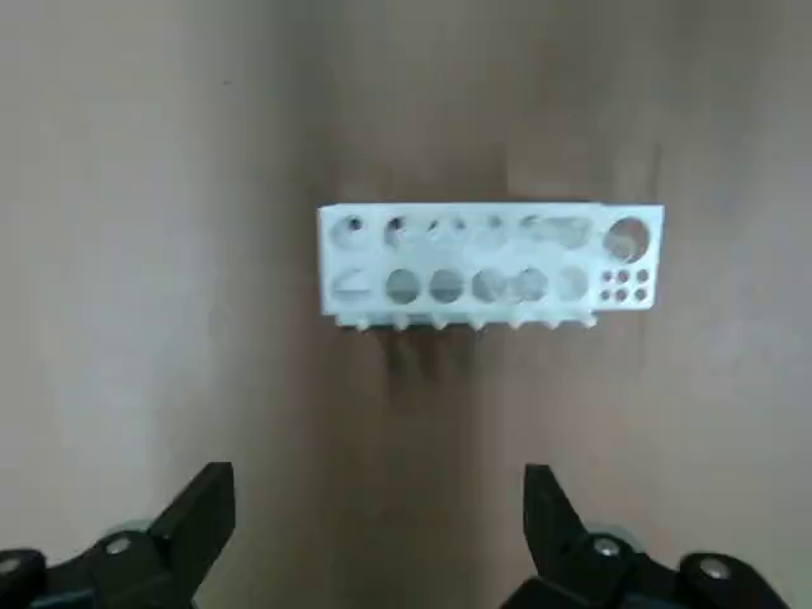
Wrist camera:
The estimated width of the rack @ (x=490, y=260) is 8 centimeters.
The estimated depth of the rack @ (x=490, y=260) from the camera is 31 centimeters.
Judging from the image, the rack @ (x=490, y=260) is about 22 centimeters long.
